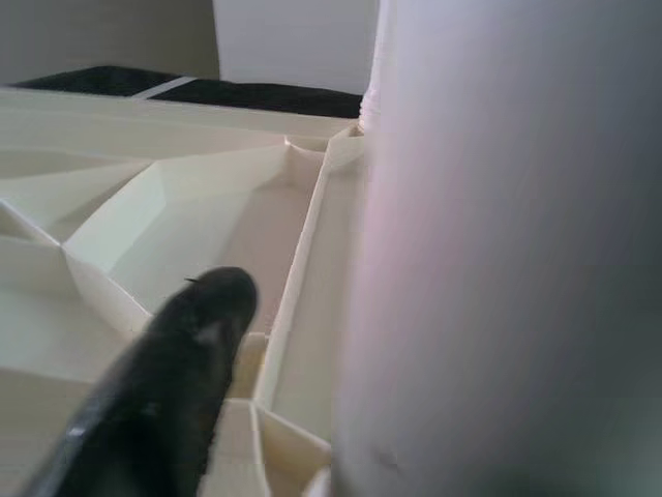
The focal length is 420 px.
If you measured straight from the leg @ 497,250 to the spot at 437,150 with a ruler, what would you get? 3.0 cm
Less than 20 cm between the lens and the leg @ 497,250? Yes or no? Yes
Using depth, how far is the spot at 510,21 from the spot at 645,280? 5.4 cm
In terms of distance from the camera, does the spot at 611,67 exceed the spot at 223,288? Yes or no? No
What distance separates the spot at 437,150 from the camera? 10.0 cm
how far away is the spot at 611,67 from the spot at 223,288 8.4 cm
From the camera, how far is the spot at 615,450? 7.2 cm
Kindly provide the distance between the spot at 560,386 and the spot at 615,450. 1.4 cm
